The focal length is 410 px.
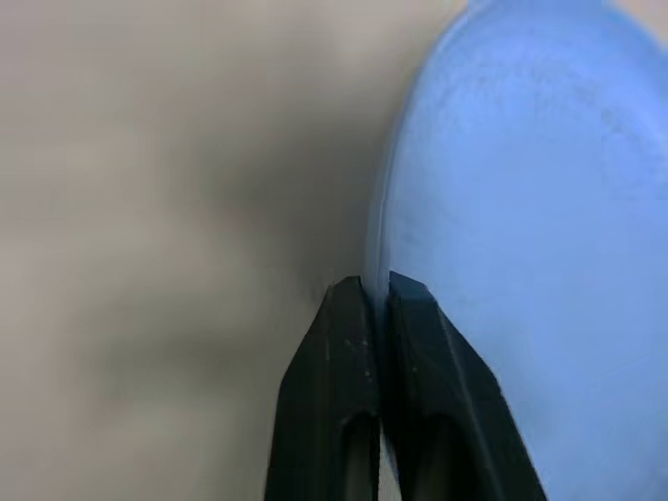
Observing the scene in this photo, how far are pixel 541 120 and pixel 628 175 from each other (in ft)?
0.177

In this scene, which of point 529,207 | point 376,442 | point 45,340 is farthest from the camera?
point 529,207

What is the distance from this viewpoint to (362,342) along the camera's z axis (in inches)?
2.67

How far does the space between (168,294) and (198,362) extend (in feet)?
0.067

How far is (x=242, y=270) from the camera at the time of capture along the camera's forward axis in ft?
0.395

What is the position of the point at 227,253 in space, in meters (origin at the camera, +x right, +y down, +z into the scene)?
(-0.031, 0.000, 0.121)

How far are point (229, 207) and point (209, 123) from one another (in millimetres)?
28

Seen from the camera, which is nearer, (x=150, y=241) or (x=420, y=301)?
(x=420, y=301)

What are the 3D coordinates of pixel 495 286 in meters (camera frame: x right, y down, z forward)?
(0.050, 0.011, 0.126)

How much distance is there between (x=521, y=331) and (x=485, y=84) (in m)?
0.080

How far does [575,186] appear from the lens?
0.496ft

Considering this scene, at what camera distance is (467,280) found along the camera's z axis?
122 millimetres

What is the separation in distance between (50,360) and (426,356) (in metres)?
0.090

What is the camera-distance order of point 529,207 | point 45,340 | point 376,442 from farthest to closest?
1. point 529,207
2. point 45,340
3. point 376,442

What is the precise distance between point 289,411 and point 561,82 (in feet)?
0.503

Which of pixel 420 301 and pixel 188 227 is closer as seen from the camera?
pixel 420 301

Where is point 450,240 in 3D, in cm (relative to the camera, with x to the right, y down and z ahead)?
(3.4, -0.3, 12.2)

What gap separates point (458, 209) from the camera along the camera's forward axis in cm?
12.5

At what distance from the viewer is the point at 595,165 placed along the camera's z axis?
158 millimetres

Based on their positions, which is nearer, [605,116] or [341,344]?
[341,344]

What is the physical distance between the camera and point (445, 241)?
4.75 inches

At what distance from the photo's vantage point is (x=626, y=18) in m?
0.153

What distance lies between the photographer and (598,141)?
0.159 meters
